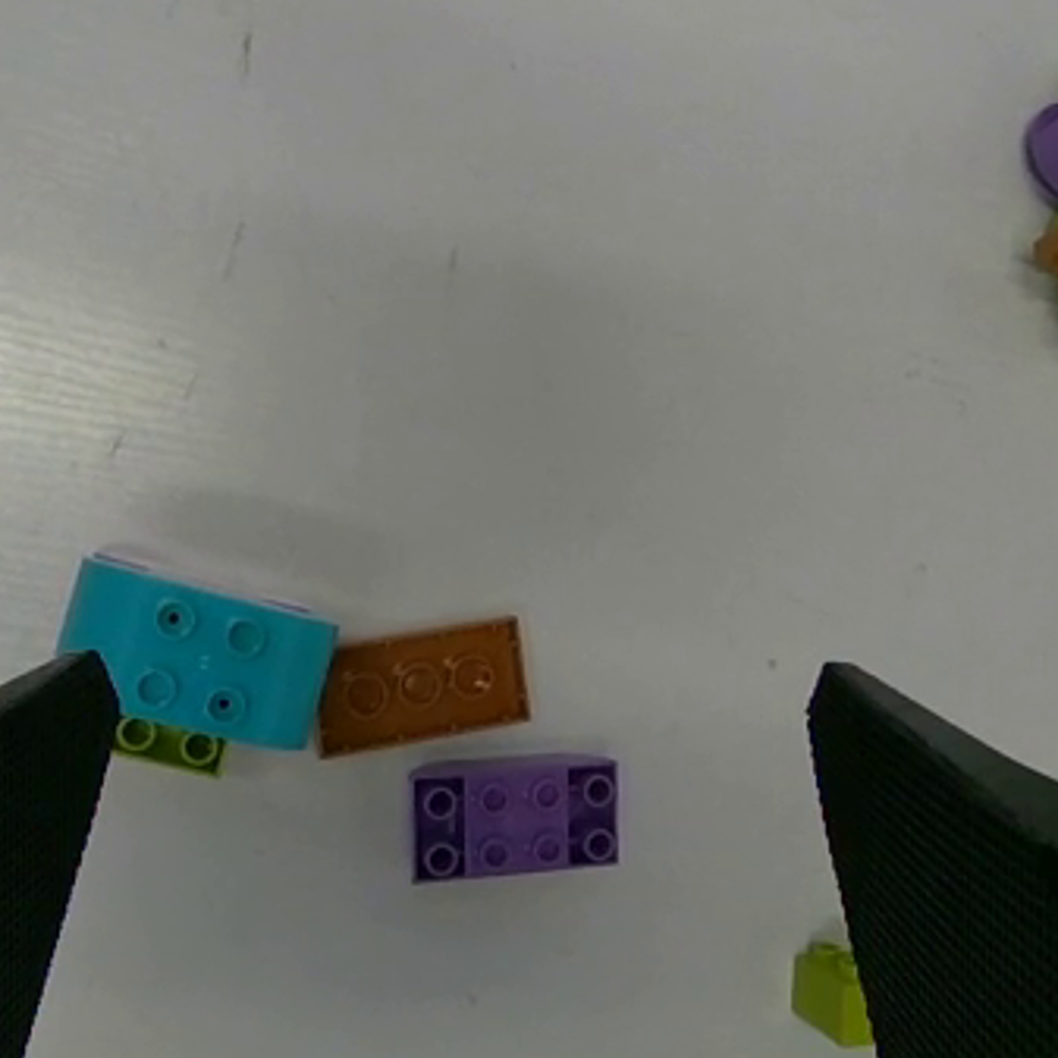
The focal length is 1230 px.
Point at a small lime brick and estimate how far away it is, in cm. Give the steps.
Location: (827, 996)
Edge pixels: (831, 946), (831, 1037)
Size in the image = 1037 − 946 = 91 px
True size ≈ 2.7 cm
Distance from the camera = focal length × true size ÷ size in the image = 1230 × 2.7 ÷ 91 = 36.5 cm
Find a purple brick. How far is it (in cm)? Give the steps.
Location: (519, 814)
Edge pixels: (412, 823), (615, 809)
Size in the image = √((615 − 412)² + (823 − 809)²) = 203 px
True size ≈ 6.1 cm
Distance from the camera = focal length × true size ÷ size in the image = 1230 × 6.1 ÷ 203 = 37.0 cm
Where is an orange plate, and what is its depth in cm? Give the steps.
Location: (434, 682)
Edge pixels: (410, 636), (427, 739)
Size in the image = √((427 − 410)² + (739 − 636)²) = 104 px
True size ≈ 3.1 cm
Distance from the camera = focal length × true size ÷ size in the image = 1230 × 3.1 ÷ 104 = 36.7 cm
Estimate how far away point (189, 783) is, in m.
0.35
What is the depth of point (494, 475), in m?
0.38
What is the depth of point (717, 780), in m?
0.40
